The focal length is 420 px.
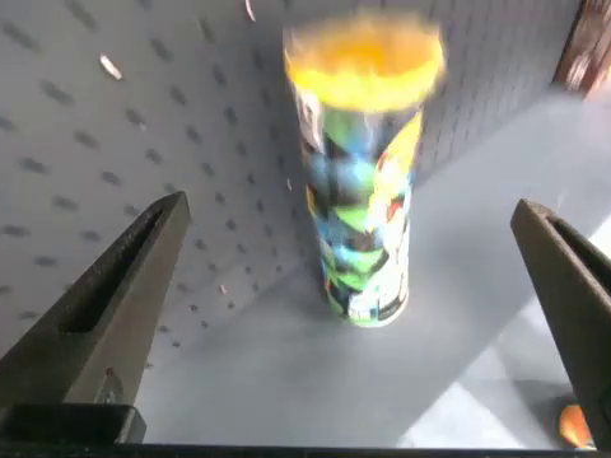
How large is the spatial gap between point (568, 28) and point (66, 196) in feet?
1.78

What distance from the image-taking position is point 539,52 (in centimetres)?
45.5

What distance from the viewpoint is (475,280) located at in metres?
0.35

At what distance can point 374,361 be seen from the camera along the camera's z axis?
0.30 meters

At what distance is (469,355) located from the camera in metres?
0.30

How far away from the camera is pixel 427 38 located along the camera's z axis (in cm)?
19.0

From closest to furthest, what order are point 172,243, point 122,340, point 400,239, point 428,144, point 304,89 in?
1. point 122,340
2. point 172,243
3. point 304,89
4. point 400,239
5. point 428,144

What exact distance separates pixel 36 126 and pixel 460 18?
0.31 m

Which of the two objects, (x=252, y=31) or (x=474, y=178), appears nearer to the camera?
(x=252, y=31)

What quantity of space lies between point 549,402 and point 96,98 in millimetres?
325

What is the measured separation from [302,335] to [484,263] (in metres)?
0.17

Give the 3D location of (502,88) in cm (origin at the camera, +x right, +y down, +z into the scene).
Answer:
(21.2, -15.2, 44.2)

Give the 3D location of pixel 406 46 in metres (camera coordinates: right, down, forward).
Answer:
(0.046, -0.084, 0.189)

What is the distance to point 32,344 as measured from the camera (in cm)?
7.6

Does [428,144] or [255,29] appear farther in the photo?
[428,144]

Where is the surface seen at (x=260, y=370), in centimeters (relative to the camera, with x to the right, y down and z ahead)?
(-3.3, 10.4, 30.4)

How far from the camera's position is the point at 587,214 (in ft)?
1.27

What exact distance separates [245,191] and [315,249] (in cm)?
10.9

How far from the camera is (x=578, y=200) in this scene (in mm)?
401

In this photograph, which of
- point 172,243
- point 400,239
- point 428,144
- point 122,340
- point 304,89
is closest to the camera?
point 122,340

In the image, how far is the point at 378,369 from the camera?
299 millimetres

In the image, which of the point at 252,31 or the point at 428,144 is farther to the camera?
the point at 428,144

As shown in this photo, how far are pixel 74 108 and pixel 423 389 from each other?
0.27 m
